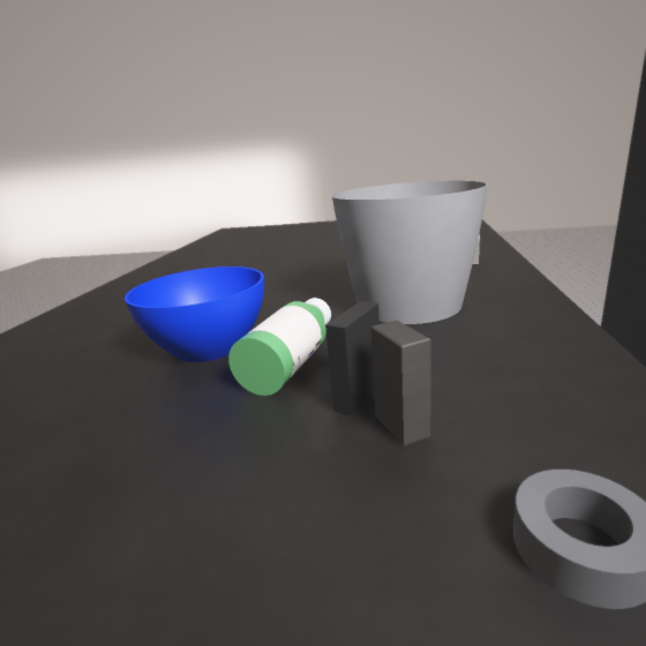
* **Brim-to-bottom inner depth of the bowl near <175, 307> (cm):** 5.8
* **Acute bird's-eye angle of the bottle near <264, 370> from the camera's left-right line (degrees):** 67
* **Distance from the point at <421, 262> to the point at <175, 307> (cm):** 22.1
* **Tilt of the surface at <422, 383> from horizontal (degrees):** 90
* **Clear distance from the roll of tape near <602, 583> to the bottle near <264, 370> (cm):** 17.1
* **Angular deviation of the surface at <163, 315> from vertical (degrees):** 7
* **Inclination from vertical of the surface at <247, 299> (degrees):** 8
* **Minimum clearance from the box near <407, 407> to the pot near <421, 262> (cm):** 14.0
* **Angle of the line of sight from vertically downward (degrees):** 68
